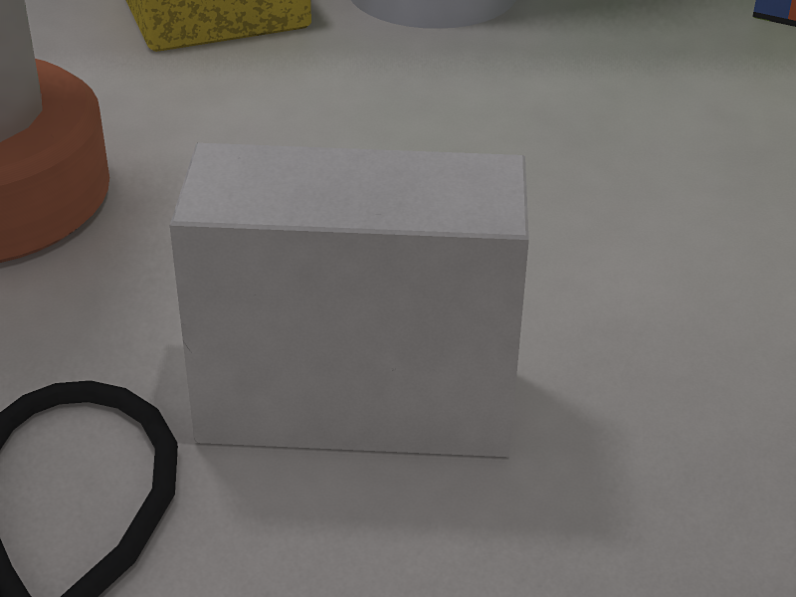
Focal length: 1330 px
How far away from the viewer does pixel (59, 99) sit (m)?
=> approx. 0.445 m
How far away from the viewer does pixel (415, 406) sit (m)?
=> approx. 0.354 m
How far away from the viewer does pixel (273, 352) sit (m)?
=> approx. 0.345 m
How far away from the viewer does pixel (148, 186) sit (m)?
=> approx. 0.467 m
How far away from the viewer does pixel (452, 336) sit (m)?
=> approx. 0.338 m
